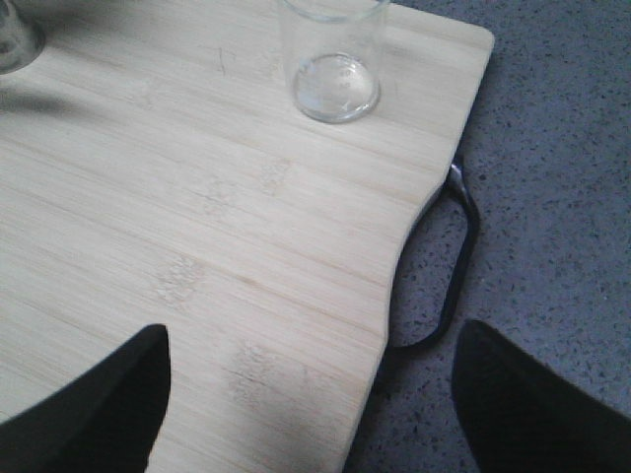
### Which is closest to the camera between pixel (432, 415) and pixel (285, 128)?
The nearer to the camera, of pixel (432, 415) and pixel (285, 128), is pixel (432, 415).

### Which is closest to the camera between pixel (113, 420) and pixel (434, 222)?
The nearer to the camera, of pixel (113, 420) and pixel (434, 222), is pixel (113, 420).

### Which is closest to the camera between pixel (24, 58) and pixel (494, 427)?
The nearer to the camera, of pixel (24, 58) and pixel (494, 427), is pixel (494, 427).

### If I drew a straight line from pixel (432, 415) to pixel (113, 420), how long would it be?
As the crow flies, pixel (432, 415) to pixel (113, 420) is 134 mm.

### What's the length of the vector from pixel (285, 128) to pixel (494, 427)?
Straight-line distance, pixel (285, 128) to pixel (494, 427): 165 mm.

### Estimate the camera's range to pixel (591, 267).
From the look of it, pixel (591, 267) is 212 mm from the camera.

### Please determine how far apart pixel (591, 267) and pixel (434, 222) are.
Taking depth into account, pixel (591, 267) and pixel (434, 222) are 69 mm apart.

